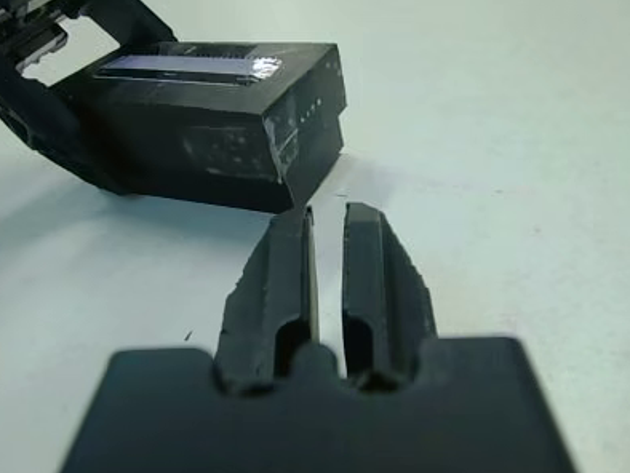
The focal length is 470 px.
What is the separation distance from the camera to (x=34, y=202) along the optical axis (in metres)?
0.225

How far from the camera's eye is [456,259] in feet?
0.479

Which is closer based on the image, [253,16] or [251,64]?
[251,64]

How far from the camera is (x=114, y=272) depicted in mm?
173

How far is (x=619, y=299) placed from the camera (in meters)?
0.124

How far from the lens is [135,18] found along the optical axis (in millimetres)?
227

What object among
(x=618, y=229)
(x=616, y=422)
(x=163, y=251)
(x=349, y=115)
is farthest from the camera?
(x=349, y=115)

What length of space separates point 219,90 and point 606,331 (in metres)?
0.145

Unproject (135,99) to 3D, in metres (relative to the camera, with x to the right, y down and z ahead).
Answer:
(-0.068, -0.052, 0.183)

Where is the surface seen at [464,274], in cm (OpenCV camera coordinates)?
(4.5, 1.1, 14.1)

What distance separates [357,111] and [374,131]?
27mm

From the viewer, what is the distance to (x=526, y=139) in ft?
0.626

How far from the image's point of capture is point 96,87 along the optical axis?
0.200 meters

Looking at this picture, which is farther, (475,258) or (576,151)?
(576,151)

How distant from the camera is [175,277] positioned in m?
0.164

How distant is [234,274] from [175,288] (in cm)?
2.0

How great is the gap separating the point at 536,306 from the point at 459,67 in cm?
17.5

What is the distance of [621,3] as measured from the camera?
0.289 metres

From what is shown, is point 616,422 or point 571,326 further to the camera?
point 571,326

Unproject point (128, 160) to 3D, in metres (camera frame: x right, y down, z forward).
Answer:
(-0.078, -0.032, 0.202)

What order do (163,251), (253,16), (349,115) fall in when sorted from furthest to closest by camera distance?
(253,16)
(349,115)
(163,251)

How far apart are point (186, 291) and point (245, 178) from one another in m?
0.047

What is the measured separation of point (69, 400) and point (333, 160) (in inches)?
5.01
